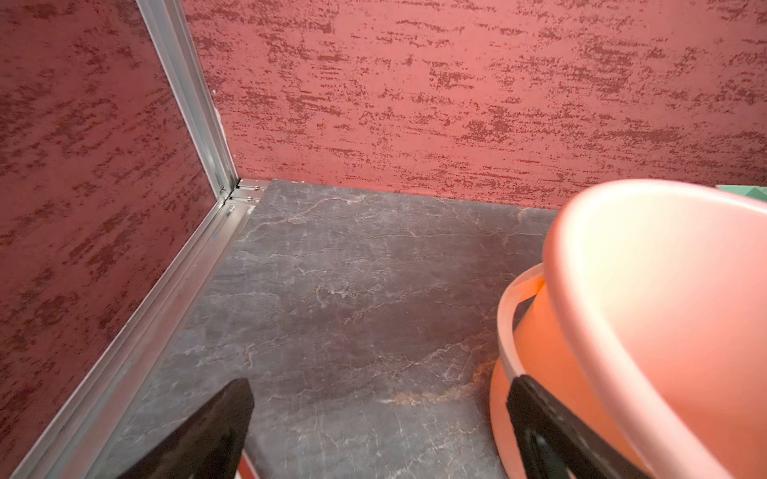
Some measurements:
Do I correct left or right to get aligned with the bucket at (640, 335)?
right
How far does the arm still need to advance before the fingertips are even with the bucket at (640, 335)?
9.3 cm
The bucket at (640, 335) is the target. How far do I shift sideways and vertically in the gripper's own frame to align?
right: 20.4 cm / down: 7.1 cm
